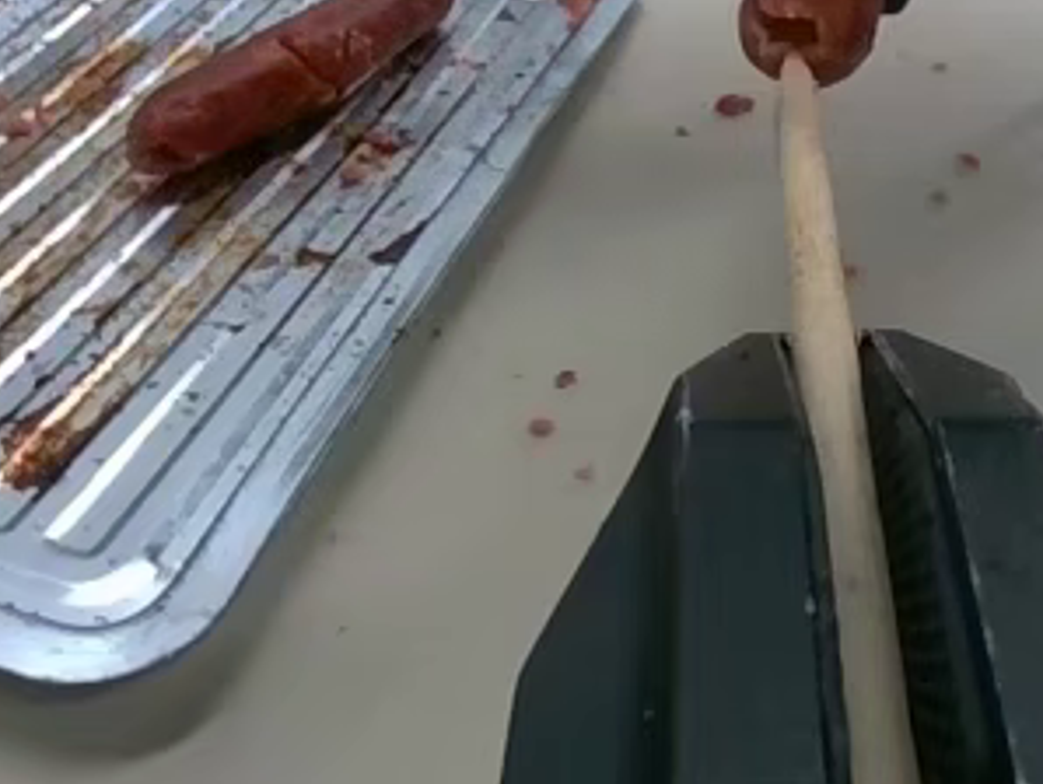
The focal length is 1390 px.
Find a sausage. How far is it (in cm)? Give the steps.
Location: (288, 71)
Edges: (271, 27), (317, 114)
Apparent size = sqrt((317 - 271)^2 + (114 - 27)^2) = 98 px
Actual size ≈ 1.9 cm
Distance = focal length * actual size / apparent size = 1390 * 1.9 / 98 = 26.9 cm
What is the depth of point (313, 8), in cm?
28.6
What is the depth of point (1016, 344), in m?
0.26
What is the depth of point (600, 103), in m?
0.30
